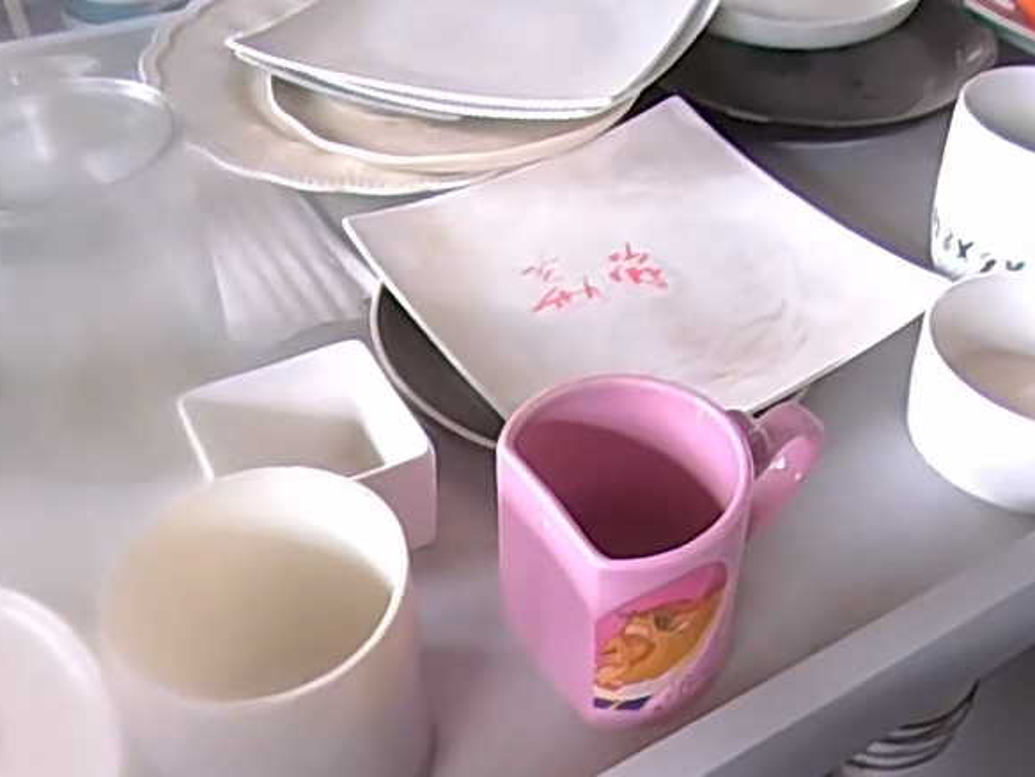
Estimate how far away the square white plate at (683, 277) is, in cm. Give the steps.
Edge pixels: (346, 222), (946, 285)
True size ≈ 27.8 cm
Size in the image = sqrt((946 - 346)^2 + (285 - 222)^2) = 603 px
Focal length ≈ 1080 px
Depth = focal length * true size / size in the image = 1080 * 27.8 / 603 = 49.8 cm
